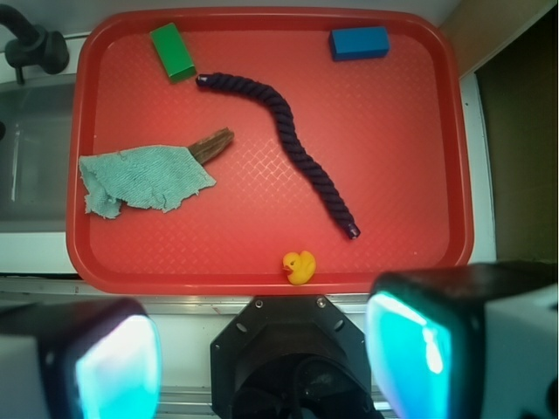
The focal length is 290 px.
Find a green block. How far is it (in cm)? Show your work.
Position in the image: (172, 51)
Edge pixels: (160, 59), (186, 46)
Span in pixels = sqrt((186 - 160)^2 + (59 - 46)^2) = 29 px
Real span: about 3.2 cm
Depth = focal length * real span / span in pixels = 290 * 3.2 / 29 = 32.0 cm
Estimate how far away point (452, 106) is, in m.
0.31
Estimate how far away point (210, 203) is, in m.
0.30
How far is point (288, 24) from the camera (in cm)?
31.8
